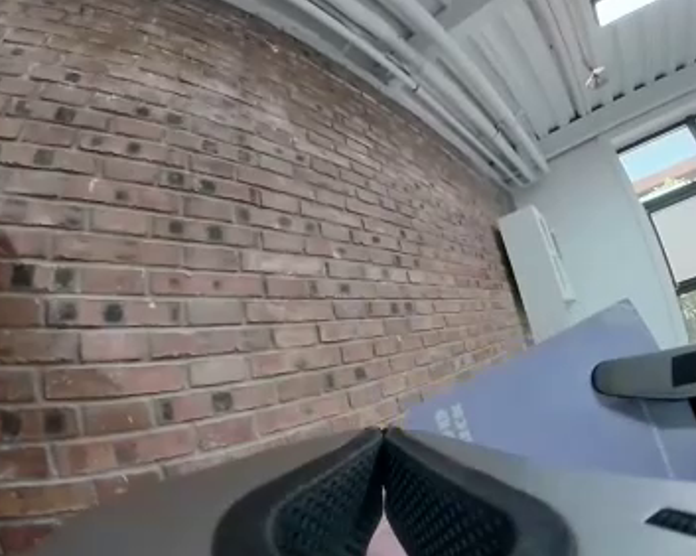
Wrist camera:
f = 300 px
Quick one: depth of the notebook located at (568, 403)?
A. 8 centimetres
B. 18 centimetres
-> B
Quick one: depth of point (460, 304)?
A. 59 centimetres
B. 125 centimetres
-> B
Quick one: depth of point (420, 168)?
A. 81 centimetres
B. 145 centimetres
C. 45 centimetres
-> B
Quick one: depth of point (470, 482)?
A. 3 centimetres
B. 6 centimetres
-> B
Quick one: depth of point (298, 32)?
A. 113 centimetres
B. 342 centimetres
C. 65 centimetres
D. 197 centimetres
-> A
